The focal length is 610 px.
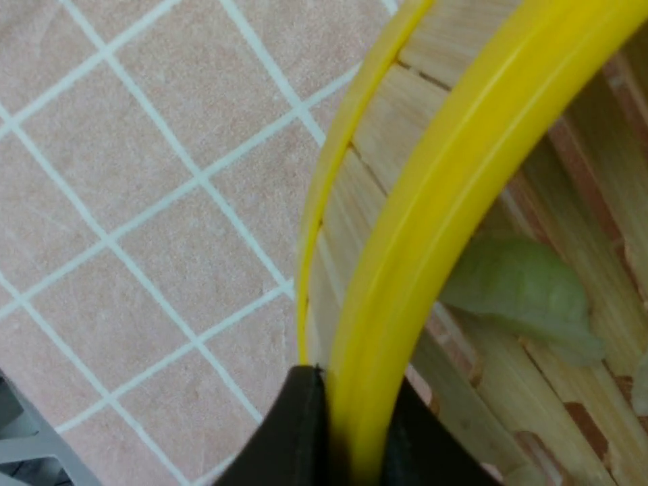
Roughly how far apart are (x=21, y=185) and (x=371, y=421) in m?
0.168

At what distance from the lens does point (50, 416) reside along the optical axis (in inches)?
8.98

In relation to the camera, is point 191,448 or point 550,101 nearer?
point 550,101

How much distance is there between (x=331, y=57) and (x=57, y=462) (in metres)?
0.259

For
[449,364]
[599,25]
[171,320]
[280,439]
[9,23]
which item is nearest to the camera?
[599,25]

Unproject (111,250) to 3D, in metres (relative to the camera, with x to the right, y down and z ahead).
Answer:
(-0.073, 0.003, 0.211)

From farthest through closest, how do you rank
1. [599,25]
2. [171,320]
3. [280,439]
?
[171,320] → [280,439] → [599,25]

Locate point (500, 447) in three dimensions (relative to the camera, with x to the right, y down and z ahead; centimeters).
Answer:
(4.1, 4.8, 14.3)

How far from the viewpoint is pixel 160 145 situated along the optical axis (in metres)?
0.201

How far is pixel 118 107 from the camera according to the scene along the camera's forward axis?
0.651ft

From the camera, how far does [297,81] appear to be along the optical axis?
19.5cm

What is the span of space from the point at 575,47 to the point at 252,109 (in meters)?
0.145

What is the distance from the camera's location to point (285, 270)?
0.211m

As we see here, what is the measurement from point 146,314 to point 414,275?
16.4cm

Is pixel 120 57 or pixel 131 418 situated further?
pixel 131 418

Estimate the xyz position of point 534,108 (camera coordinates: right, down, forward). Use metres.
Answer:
(0.022, -0.014, 0.064)

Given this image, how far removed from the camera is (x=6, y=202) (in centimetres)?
20.8

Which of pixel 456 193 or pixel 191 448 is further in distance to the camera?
pixel 191 448

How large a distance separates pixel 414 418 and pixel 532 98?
4.9 centimetres

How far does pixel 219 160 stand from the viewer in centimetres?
20.2

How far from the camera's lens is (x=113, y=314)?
218 millimetres

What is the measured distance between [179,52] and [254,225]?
0.195 ft

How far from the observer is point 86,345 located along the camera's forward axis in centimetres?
22.1
